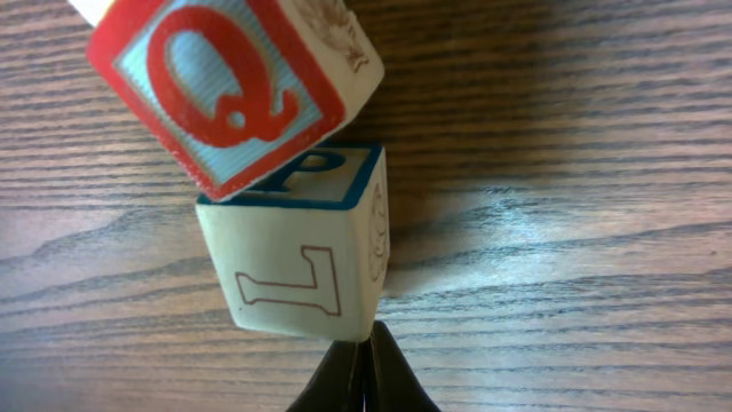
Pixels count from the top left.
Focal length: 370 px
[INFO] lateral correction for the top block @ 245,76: left
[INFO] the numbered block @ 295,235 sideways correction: left by 1.1 cm
